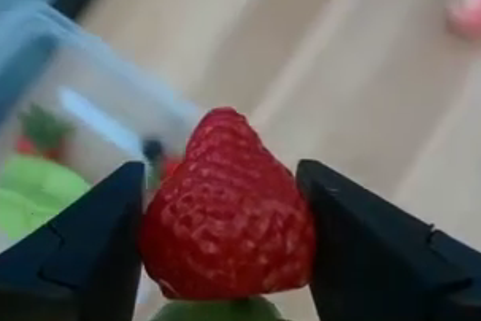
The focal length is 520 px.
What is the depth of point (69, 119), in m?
0.350
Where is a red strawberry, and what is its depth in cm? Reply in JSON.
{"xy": [229, 229], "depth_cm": 8.3}
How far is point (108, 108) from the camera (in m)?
0.346
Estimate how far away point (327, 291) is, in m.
0.081
